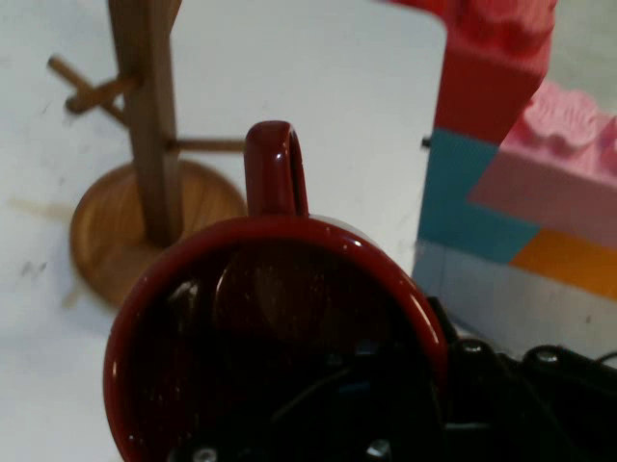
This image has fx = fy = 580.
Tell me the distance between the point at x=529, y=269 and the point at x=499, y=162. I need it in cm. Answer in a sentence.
The vector from the point at x=529, y=269 to the point at x=499, y=162 has a length of 38.5 cm.
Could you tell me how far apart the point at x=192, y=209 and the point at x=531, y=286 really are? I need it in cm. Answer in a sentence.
Measured point to point, the point at x=192, y=209 and the point at x=531, y=286 are 97.4 cm apart.
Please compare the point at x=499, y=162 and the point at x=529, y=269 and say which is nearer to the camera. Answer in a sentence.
Measured from the camera, the closer of the point at x=499, y=162 and the point at x=529, y=269 is the point at x=499, y=162.
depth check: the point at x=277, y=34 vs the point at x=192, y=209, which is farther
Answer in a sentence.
Checking the point at x=277, y=34 against the point at x=192, y=209, the farther from the camera turns out to be the point at x=277, y=34.
